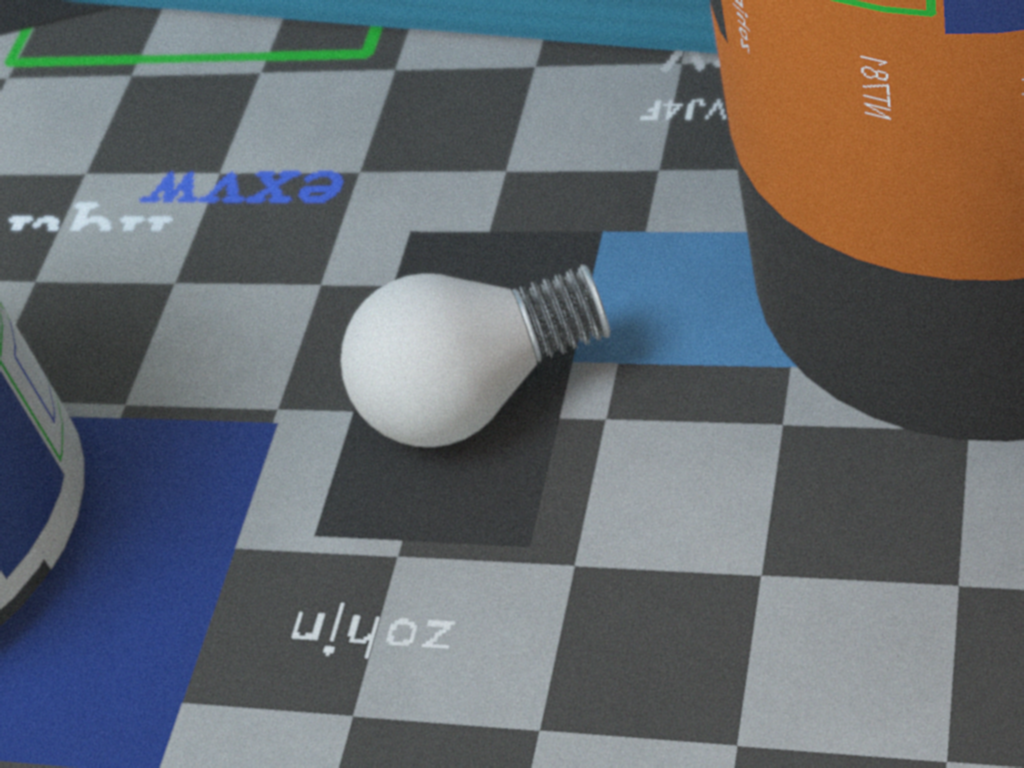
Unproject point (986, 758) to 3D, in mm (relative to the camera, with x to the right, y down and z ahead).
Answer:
(70, 56, 289)

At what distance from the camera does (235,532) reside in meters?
0.346

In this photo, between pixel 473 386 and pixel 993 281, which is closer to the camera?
pixel 993 281

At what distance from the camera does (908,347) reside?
0.313 meters

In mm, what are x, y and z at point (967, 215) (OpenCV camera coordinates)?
(67, -25, 286)

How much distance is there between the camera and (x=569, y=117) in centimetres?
39.9

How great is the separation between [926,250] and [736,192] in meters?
0.085

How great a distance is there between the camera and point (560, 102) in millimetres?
402

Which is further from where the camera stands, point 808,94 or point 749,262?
point 749,262

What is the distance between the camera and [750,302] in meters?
0.356

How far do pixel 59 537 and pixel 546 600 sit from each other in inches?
3.46

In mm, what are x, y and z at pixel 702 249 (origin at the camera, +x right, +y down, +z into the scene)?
(36, -25, 367)

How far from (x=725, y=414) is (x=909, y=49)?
0.093 meters

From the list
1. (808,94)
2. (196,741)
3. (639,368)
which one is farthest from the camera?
(639,368)

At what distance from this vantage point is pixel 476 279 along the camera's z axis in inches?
14.73

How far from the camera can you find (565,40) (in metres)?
0.413

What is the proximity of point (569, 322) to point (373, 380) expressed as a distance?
1.42 inches

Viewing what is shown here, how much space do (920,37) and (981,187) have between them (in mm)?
29

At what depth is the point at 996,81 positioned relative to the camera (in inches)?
10.44

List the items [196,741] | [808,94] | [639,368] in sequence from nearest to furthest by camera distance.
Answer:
[808,94], [196,741], [639,368]

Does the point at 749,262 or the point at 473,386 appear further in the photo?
the point at 749,262

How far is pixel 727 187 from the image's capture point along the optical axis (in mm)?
377
